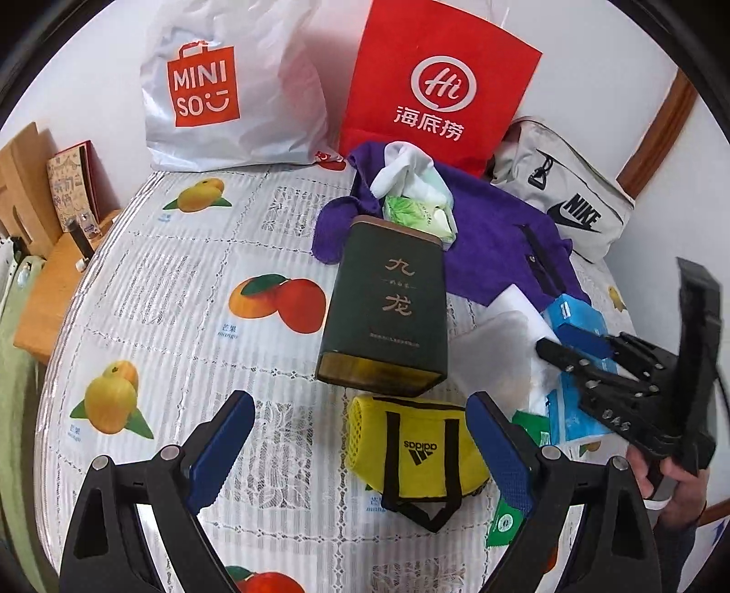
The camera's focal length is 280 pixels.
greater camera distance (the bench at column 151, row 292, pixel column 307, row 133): pixel column 307, row 133
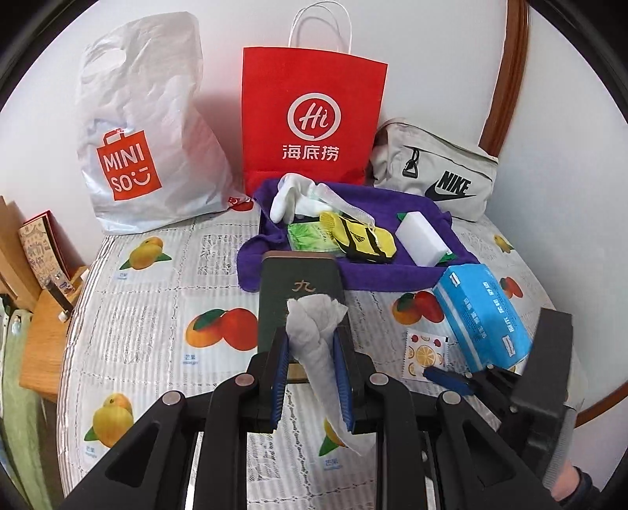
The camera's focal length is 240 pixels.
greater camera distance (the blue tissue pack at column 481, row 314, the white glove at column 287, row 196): white glove
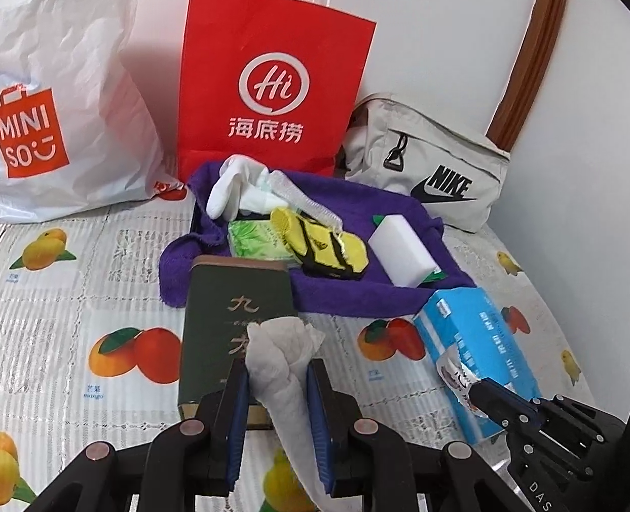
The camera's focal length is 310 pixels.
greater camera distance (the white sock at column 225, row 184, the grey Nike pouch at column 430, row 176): grey Nike pouch
